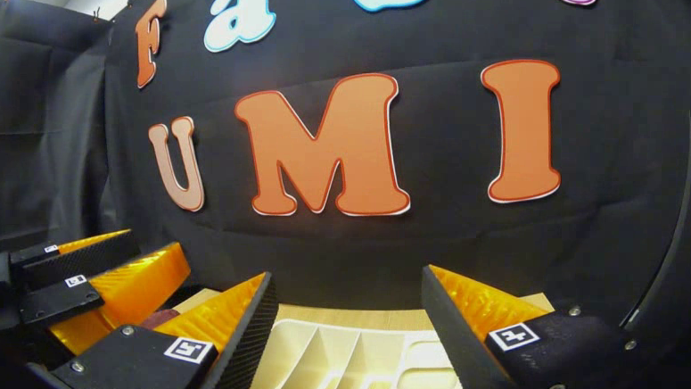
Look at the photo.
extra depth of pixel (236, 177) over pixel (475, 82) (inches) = 8.4
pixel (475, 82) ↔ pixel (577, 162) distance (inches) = 11.0
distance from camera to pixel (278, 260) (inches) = 27.8
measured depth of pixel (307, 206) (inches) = 23.6
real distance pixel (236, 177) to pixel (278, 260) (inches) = 10.3
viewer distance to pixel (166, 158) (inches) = 28.5
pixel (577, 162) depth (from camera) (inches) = 16.7
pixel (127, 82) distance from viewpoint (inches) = 27.7
